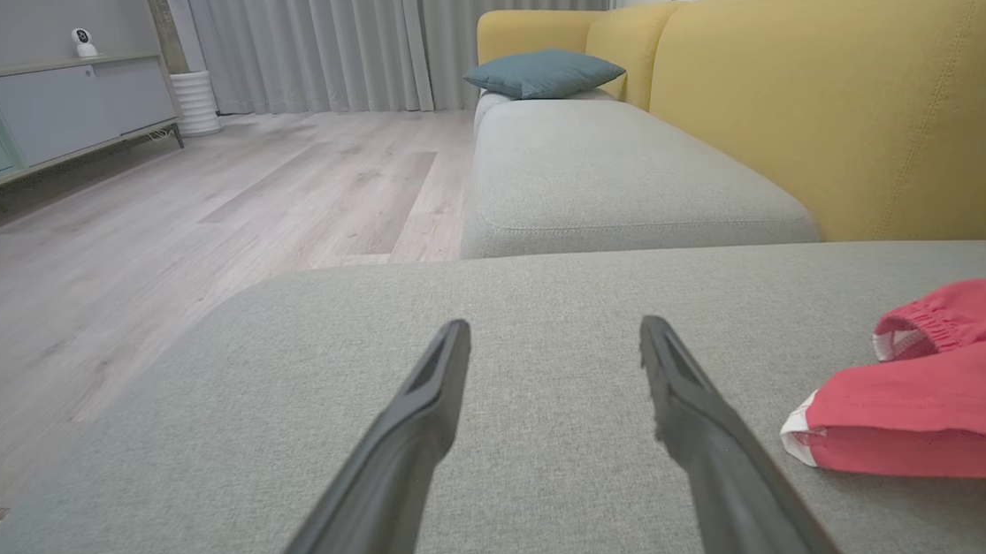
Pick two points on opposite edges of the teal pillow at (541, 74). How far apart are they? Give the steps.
Physical span ≈ 65.0 cm
Endpoints: (463, 77), (624, 71)
Apparent span = √((624 − 463)² + (77 − 71)²) = 161 px
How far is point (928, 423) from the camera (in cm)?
19.0
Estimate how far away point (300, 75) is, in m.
3.22
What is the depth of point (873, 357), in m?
0.29
